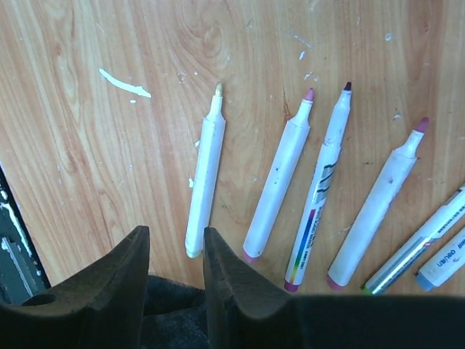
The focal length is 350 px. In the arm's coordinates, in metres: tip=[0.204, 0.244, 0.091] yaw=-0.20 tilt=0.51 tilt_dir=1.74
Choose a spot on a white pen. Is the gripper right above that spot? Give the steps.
White pen: at (460, 250)
Going straight down, the gripper lands at: (203, 177)
Error right in the picture ≈ 0.146 m
Error up in the picture ≈ -0.030 m
Picture right, in the arm's axes = (cos(yaw), sin(yaw)) = (cos(-0.20), sin(-0.20)) = (0.980, -0.199)
Picture up, in the arm's axes = (-sin(yaw), cos(yaw)) = (0.199, 0.980)
Move = error right · picture right + error up · picture up = 0.146 · (0.980, -0.199) + (-0.030) · (0.199, 0.980) = (0.137, -0.058) m
Goal = tip + move = (0.204, 0.244) + (0.137, -0.058) = (0.341, 0.186) m
Length of the move = √(0.137² + (-0.058)²) = 0.149 m
Lined up (within 0.02 m)? 0.149 ≥ 0.02, so no
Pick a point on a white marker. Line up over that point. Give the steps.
White marker: at (296, 131)
Going straight down, the gripper lands at: (203, 177)
Error right in the picture ≈ 0.051 m
Error up in the picture ≈ 0.032 m
Picture right, in the arm's axes = (cos(yaw), sin(yaw)) = (cos(-0.20), sin(-0.20)) = (0.980, -0.199)
Picture up, in the arm's axes = (-sin(yaw), cos(yaw)) = (0.199, 0.980)
Move = error right · picture right + error up · picture up = 0.051 · (0.980, -0.199) + 0.032 · (0.199, 0.980) = (0.056, 0.021) m
Goal = tip + move = (0.204, 0.244) + (0.056, 0.021) = (0.260, 0.265) m
Length of the move = √(0.056² + 0.021²) = 0.060 m
Lined up before the move (within 0.02 m)? 0.060 ≥ 0.02, so no
